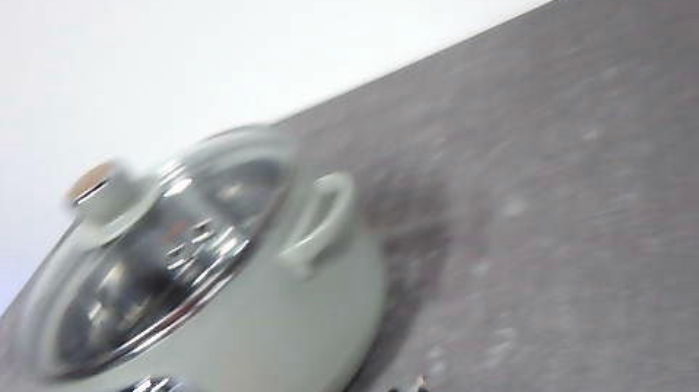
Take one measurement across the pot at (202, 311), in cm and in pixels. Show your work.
Physical size ~ 26.4 cm
Edge pixels: (20, 353), (381, 259)
Apparent size = sqrt((381 - 20)**2 + (353 - 259)**2) = 373 px
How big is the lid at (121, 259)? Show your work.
Physical size ~ 23.7 cm
Edge pixels: (21, 351), (265, 128)
Apparent size = sqrt((265 - 21)**2 + (351 - 128)**2) = 331 px
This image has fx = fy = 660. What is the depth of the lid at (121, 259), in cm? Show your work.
Depth = focal length * physical size / apparent size = 660 * 23.7 / 331 = 47.3 cm
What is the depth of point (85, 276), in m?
0.516
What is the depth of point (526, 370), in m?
0.394
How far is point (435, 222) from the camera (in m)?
0.548
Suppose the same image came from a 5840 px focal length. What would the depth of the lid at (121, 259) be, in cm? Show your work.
Depth = focal length * physical size / apparent size = 5840 * 23.7 / 331 = 418.2 cm
